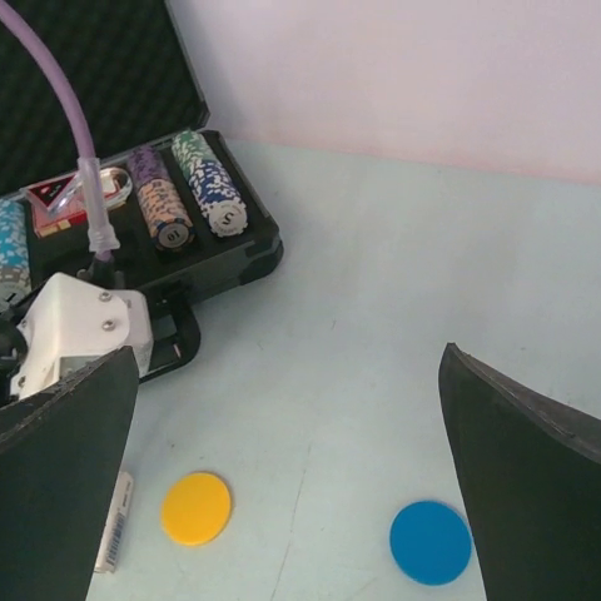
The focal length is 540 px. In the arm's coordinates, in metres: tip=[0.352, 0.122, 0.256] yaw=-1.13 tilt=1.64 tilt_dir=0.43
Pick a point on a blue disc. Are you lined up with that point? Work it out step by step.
Blue disc: at (428, 531)
Where the gripper would land if it went straight down: (355, 597)
Error right in the picture ≈ 0.050 m
Error up in the picture ≈ 0.035 m
Picture right, in the arm's axes = (cos(yaw), sin(yaw)) = (cos(-1.13), sin(-1.13)) = (0.427, -0.904)
Picture up, in the arm's axes = (-sin(yaw), cos(yaw)) = (0.904, 0.427)
Move = error right × picture right + error up × picture up = 0.050 × (0.427, -0.904) + 0.035 × (0.904, 0.427) = (0.053, -0.030) m
Goal = tip + move = (0.352, 0.122) + (0.053, -0.030) = (0.405, 0.092) m
Distance to move = √(0.053² + (-0.030)²) = 0.061 m
Lined up (within 0.02 m)? 0.061 ≥ 0.02, so no
